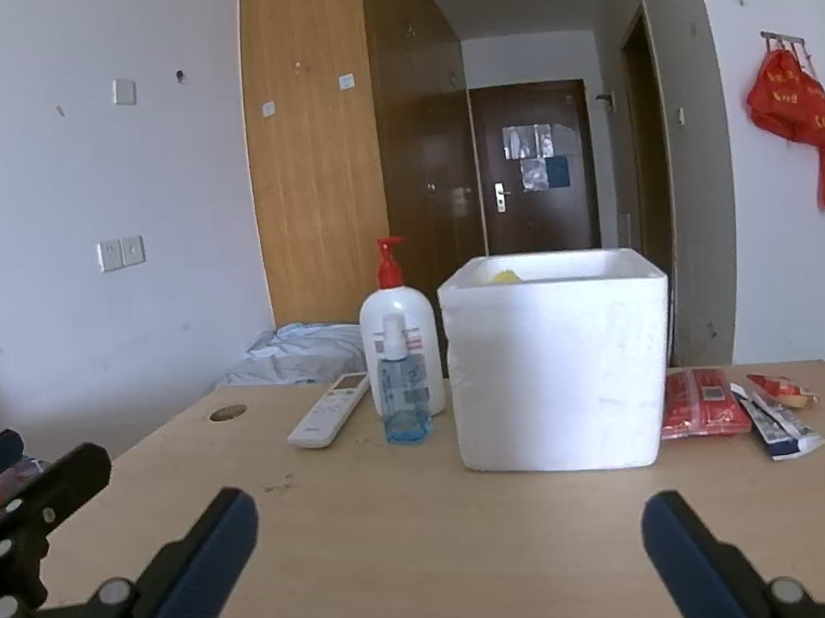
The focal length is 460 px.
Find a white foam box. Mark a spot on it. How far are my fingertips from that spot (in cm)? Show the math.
Where the fingertips would meet: at (452, 486), depth ≈ 12.9 cm
White foam box: at (557, 363), depth ≈ 34.4 cm
Forward = object depth − fingertip depth = 34.4 − 12.9 = 21.5 cm
Right of the fingertips ≈ 8.1 cm
Down from the fingertips ≈ -3.3 cm
Distance = √(forward² + right² + down²) = √(21.5² + 8.1² + (-3.3)²) = 23.2 cm
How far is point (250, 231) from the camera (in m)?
1.75
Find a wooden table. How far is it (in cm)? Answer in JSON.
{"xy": [447, 570], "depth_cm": 28.6}
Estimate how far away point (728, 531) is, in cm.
26.6
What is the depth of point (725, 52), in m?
1.11
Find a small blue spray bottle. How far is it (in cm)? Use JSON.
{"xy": [404, 392], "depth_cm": 44.9}
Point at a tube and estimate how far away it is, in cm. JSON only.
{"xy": [780, 427], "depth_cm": 35.5}
